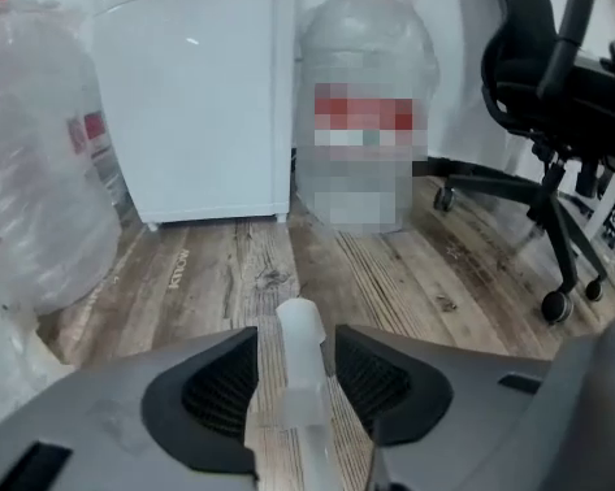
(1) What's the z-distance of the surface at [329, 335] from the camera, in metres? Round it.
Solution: Somewhere near 0.23 metres.
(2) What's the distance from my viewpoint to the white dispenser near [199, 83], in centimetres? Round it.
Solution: The white dispenser near [199, 83] sits about 19 centimetres away.
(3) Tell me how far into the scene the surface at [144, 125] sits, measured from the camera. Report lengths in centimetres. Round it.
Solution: Around 20 centimetres.
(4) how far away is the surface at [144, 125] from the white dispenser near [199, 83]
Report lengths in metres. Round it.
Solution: Roughly 0.10 metres.
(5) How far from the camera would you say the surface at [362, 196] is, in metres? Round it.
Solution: Looks like 0.36 metres.
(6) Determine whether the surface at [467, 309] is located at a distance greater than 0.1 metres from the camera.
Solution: Yep.
